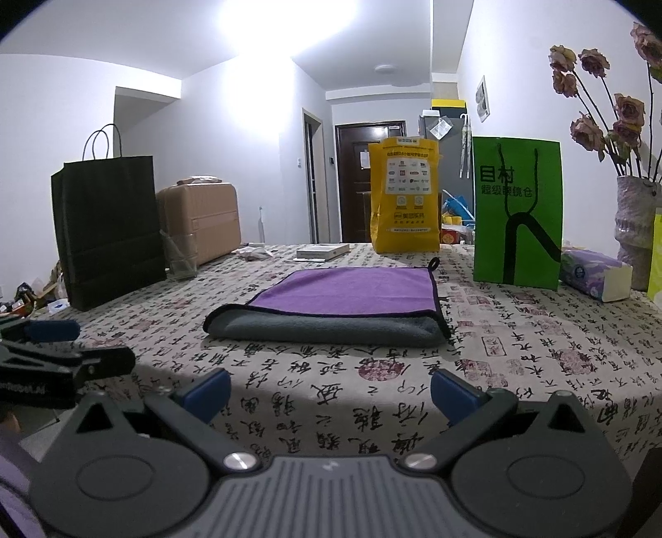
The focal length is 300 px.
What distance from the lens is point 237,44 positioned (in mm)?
2346

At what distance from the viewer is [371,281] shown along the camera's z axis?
1.782 feet

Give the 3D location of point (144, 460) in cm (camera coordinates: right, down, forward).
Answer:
(-3.9, 3.4, 4.9)

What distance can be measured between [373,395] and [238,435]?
0.15 meters

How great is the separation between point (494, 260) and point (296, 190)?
10.707ft

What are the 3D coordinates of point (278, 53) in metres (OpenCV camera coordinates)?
(-0.596, -2.765, 2.597)

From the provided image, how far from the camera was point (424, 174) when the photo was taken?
0.71 metres

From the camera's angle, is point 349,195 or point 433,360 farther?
point 349,195

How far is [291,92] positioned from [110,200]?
11.136ft

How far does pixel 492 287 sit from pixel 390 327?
27.7cm

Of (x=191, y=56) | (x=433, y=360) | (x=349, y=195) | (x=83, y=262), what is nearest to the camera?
(x=433, y=360)

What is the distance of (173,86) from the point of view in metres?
2.76

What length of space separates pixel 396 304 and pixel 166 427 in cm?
38.5

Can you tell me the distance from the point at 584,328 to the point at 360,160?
495.9cm

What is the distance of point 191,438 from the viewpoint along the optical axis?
62 millimetres

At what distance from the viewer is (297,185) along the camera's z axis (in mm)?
3440

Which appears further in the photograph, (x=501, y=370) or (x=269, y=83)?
(x=269, y=83)

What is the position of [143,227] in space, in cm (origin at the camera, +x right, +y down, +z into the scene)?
(-44.6, -17.2, 61.8)

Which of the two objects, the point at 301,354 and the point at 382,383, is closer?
the point at 382,383

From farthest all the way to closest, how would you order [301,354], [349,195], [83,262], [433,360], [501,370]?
1. [349,195]
2. [83,262]
3. [301,354]
4. [433,360]
5. [501,370]

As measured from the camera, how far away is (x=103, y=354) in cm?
14.3

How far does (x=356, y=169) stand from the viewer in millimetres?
4743

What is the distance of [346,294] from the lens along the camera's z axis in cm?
48.5
